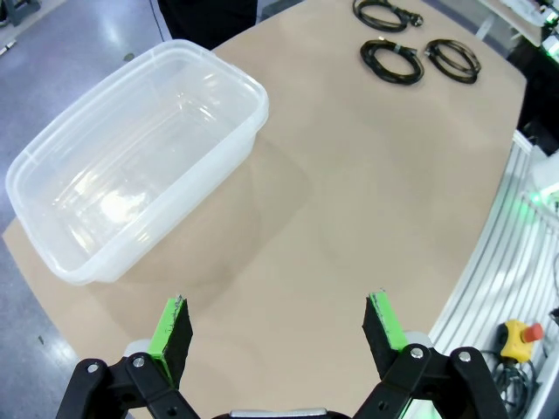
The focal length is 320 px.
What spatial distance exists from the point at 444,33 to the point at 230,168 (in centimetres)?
73.4

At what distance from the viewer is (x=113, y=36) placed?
1.81 metres

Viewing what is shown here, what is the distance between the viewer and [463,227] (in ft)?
1.52

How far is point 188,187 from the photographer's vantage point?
332mm

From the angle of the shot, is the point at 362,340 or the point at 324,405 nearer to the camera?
the point at 324,405

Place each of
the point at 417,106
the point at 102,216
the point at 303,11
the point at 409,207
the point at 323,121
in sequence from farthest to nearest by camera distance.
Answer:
the point at 303,11
the point at 417,106
the point at 323,121
the point at 409,207
the point at 102,216

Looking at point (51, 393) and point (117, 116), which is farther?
point (51, 393)

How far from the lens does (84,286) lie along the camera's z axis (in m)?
0.37

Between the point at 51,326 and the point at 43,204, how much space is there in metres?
1.17

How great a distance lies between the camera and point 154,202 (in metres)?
0.31

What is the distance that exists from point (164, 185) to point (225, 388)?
0.29 metres

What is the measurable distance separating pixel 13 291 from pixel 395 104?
1.78m

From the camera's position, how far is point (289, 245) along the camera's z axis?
42.3cm

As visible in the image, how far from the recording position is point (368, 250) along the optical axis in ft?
1.42

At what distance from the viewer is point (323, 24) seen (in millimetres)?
623

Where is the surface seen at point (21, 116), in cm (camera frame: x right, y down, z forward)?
(-169.8, -64.6, 151.0)

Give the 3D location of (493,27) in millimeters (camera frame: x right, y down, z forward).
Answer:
(2332, -2043, 2438)

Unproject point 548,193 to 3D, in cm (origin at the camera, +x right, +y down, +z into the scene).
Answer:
(75.2, -6.0, 65.4)

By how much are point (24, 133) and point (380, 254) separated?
2.10 metres

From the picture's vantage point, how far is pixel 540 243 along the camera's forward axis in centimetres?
64.2

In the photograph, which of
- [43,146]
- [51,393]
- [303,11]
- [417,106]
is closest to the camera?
[43,146]

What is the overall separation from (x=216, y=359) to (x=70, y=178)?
0.34 metres

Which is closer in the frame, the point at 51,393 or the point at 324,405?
the point at 324,405
